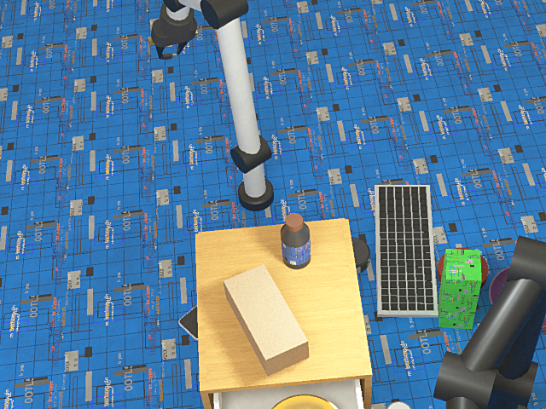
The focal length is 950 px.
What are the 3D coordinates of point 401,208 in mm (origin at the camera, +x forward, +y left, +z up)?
(2201, -298, -9)

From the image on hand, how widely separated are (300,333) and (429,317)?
1.893ft

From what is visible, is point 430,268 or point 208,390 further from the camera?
point 430,268

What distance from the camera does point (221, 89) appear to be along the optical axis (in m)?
2.501

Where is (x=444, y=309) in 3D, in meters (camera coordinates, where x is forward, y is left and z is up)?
(1.963, -0.354, -0.218)

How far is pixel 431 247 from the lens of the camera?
6.996 feet

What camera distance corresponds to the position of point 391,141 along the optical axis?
235.1cm

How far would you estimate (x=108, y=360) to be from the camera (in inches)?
79.63

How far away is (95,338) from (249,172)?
19.77 inches

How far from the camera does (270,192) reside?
2232 mm

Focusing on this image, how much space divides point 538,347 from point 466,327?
0.501 feet

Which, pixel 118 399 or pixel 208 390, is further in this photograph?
pixel 118 399

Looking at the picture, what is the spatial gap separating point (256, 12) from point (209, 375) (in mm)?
1389

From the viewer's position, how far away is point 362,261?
6.876 feet

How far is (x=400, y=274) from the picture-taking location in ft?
6.854

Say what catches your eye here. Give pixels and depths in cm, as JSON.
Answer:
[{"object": "keyboard", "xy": [404, 251], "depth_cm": 213.0}]

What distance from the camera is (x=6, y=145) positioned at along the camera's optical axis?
7.954 feet

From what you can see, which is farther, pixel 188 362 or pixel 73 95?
pixel 73 95
